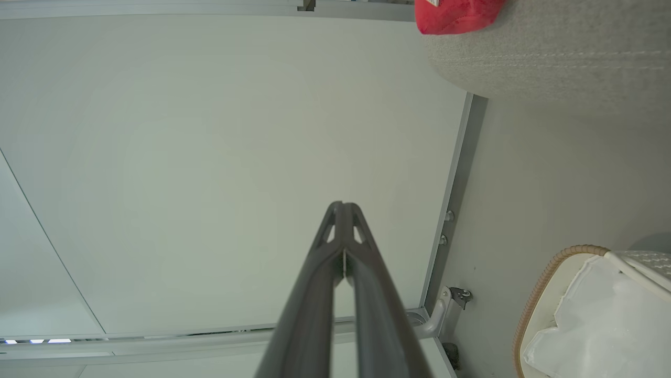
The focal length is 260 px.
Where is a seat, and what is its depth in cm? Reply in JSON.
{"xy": [550, 56], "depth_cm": 16.8}
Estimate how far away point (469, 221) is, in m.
0.82
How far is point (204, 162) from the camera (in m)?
0.67
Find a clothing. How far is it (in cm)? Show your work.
Position in the image: (453, 16)
Opposite edges: (415, 17), (496, 17)
Size in the image = 496 - 415 = 81 px
Real size: about 6.2 cm
Distance = focal length * real size / size in the image = 260 * 6.2 / 81 = 19.9 cm
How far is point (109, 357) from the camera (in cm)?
90.3
